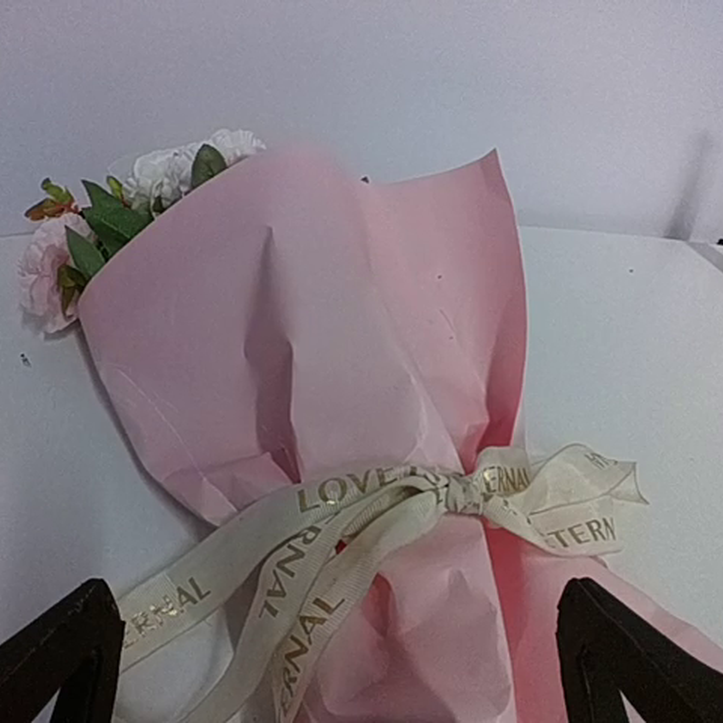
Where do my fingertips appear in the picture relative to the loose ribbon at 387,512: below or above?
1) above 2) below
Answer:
2)
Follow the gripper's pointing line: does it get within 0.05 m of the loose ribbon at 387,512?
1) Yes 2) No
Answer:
1)
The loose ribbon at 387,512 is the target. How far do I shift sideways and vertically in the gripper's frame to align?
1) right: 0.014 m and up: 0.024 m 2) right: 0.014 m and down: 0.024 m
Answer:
2)
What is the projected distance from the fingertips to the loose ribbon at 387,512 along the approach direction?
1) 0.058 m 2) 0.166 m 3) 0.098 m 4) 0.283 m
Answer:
1)
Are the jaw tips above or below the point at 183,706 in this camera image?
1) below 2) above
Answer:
2)
